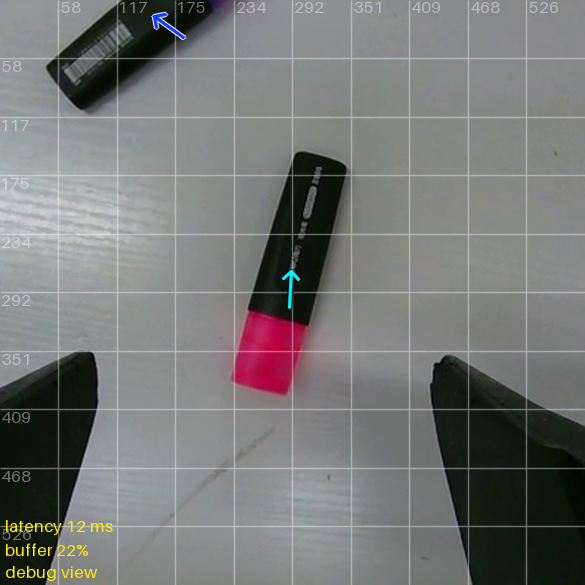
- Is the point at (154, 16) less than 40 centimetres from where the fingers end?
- yes
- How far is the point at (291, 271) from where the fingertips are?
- roughly 10.3 centimetres
